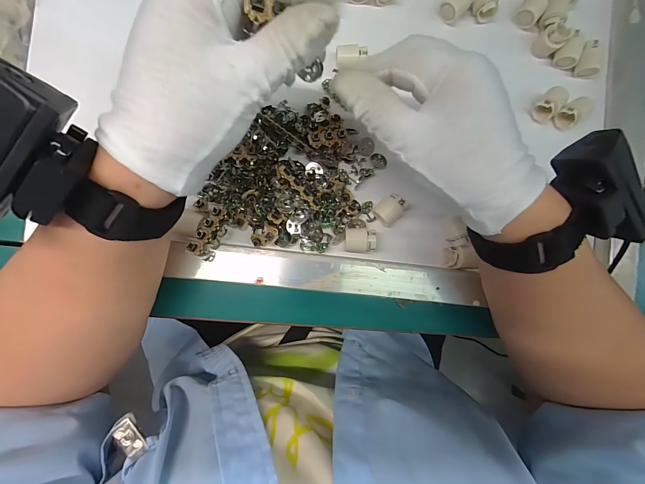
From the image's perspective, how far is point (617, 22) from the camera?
10.98 inches

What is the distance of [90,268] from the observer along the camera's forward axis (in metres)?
0.160

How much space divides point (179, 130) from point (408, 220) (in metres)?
0.198

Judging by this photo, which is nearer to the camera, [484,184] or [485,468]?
[484,184]

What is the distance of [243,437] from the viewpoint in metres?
0.184

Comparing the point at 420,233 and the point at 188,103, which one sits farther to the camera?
the point at 420,233

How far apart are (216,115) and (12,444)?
22.2cm

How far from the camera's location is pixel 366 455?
0.179m

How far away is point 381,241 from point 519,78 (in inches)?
8.85

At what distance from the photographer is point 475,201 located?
165 millimetres

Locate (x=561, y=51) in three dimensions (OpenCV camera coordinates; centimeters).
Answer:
(22.5, -18.0, 27.7)

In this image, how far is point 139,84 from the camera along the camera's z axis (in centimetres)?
12.5

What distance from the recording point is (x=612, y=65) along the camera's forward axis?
0.931 ft

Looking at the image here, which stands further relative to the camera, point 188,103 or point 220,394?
point 220,394

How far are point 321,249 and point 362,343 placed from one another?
4.88 inches

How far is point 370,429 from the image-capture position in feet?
0.638

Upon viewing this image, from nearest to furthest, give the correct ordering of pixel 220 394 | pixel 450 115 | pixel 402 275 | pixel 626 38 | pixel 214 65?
1. pixel 214 65
2. pixel 450 115
3. pixel 220 394
4. pixel 402 275
5. pixel 626 38

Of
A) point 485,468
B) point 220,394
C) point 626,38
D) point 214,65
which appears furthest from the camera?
point 626,38

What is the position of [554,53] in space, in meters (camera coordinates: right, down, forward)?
(0.222, -0.180, 0.281)

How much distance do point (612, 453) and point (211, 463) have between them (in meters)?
0.249

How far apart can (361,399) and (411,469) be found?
54 millimetres

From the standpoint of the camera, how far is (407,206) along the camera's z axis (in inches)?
10.08

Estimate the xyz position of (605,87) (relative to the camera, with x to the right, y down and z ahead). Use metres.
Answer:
(0.275, -0.150, 0.285)
